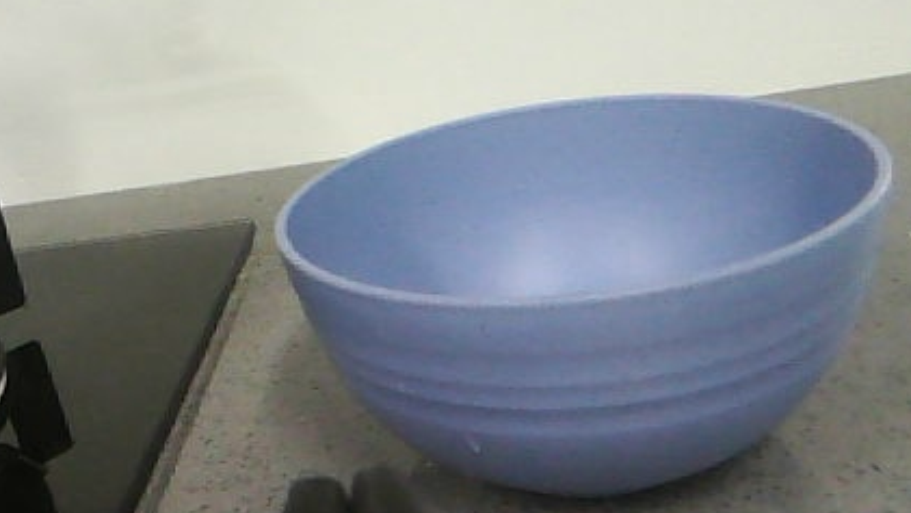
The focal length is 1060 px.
1. What would you say the width of the light blue bowl is? Use mm. Tell me briefly.
121 millimeters wide.
